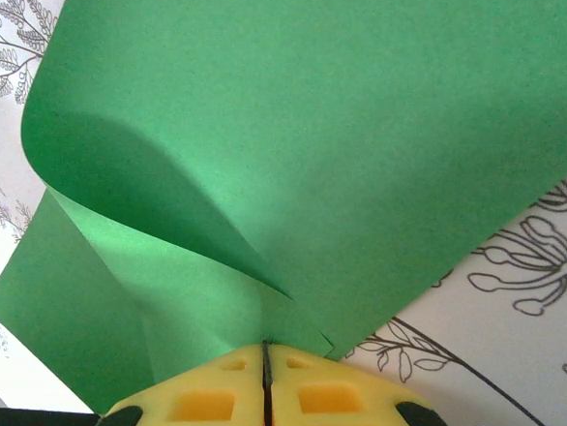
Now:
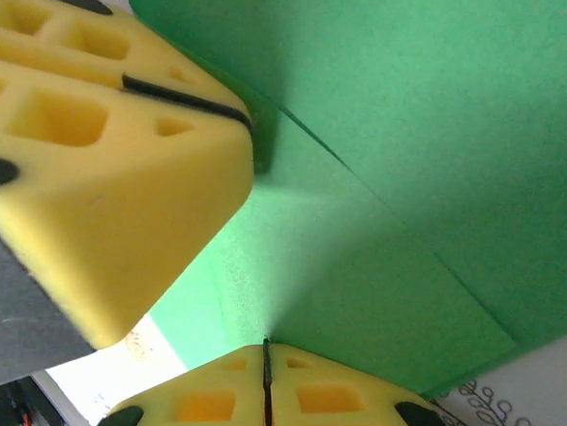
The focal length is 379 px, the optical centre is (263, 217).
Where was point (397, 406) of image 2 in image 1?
on the gripper
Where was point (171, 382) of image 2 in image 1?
on the gripper
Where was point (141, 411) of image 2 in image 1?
on the gripper
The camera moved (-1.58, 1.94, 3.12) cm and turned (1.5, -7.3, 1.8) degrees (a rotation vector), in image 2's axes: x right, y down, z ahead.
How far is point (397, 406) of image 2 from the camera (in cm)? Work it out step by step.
In image 1: it moves with the camera, so can't triangulate
Estimated depth ≈ 6.1 cm
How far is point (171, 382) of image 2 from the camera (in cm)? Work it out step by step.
In image 1: it moves with the camera, so can't triangulate
Estimated depth ≈ 7.1 cm
